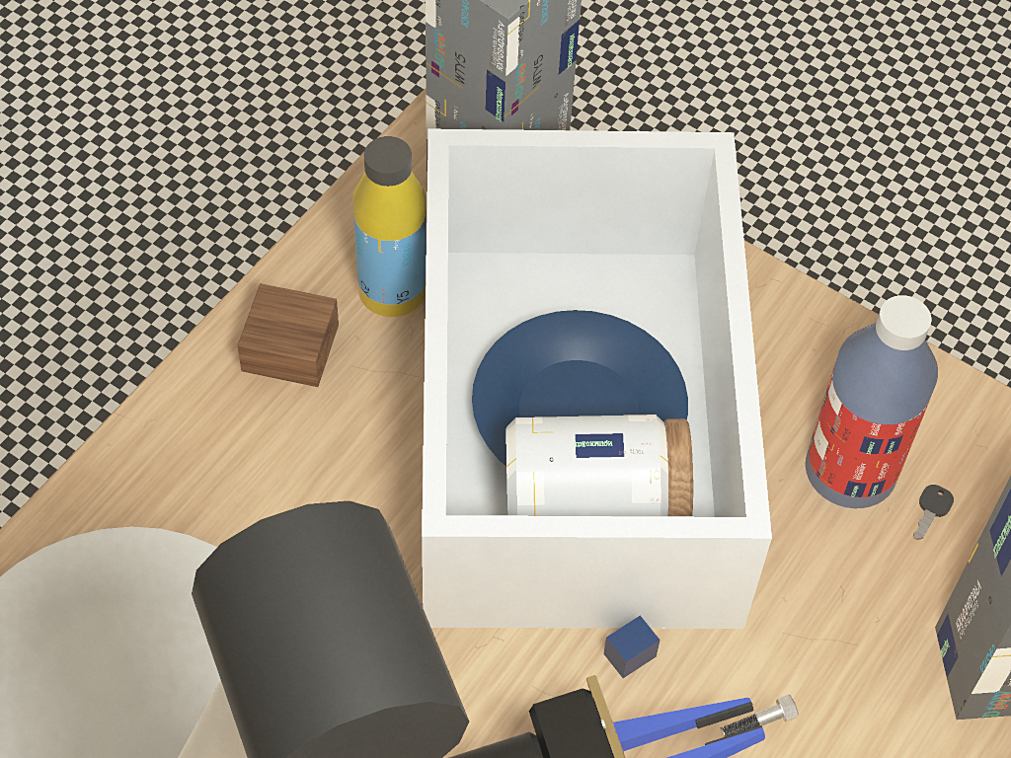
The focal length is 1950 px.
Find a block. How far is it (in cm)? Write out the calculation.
Location: (288, 335)
Opposite edges: (245, 326), (332, 344)
Apparent span = √((332 − 245)² + (344 − 326)²) = 89 px
True span ≈ 5.9 cm
Depth = focal length × true span ÷ apparent span = 1950 × 5.9 ÷ 89 = 129.3 cm
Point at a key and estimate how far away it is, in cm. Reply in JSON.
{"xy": [932, 507], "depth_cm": 126.2}
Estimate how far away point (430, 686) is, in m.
0.743
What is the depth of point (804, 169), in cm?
254.7
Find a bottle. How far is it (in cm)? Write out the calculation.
Location: (390, 230)
Opposite edges: (354, 227), (425, 225)
Apparent span = √((425 − 354)² + (227 − 225)²) = 71 px
True span ≈ 4.6 cm
Depth = focal length × true span ÷ apparent span = 1950 × 4.6 ÷ 71 = 126.3 cm
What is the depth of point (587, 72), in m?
2.626
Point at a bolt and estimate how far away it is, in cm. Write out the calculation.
Location: (764, 717)
Opposite edges: (722, 734), (795, 705)
Apparent span = √((795 − 722)² + (734 − 705)²) = 79 px
True span ≈ 4.2 cm
Depth = focal length × true span ÷ apparent span = 1950 × 4.2 ÷ 79 = 103.7 cm
